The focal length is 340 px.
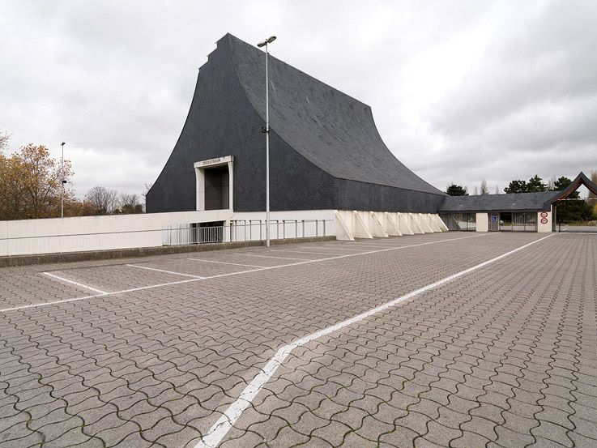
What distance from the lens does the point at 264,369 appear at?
10.1 ft

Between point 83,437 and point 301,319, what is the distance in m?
2.90

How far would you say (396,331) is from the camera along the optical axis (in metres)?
4.21

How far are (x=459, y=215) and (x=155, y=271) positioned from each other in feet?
139

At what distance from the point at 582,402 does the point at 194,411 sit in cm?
290

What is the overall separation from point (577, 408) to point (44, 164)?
3801cm

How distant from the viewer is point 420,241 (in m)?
23.4

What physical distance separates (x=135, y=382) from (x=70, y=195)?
122 ft

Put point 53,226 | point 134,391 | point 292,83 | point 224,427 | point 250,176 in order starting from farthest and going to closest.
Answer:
point 292,83
point 250,176
point 53,226
point 134,391
point 224,427

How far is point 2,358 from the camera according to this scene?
3.44 metres

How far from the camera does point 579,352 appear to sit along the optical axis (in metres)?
3.56

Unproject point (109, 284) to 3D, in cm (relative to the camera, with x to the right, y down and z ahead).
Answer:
(-413, 133, 741)

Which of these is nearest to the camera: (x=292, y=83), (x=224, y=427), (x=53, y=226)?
(x=224, y=427)

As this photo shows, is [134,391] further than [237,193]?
No

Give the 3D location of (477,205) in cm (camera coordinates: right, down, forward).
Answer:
(2204, -230, 4160)

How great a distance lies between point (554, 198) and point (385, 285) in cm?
3854

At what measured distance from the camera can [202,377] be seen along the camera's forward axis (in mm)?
2943

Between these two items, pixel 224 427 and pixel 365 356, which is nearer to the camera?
pixel 224 427

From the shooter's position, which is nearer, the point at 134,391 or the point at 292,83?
the point at 134,391

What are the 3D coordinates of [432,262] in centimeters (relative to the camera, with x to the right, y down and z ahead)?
(442, 128, 1112)

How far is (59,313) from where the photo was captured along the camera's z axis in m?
5.14

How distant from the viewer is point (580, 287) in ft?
23.5

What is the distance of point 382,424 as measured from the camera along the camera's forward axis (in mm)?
2256
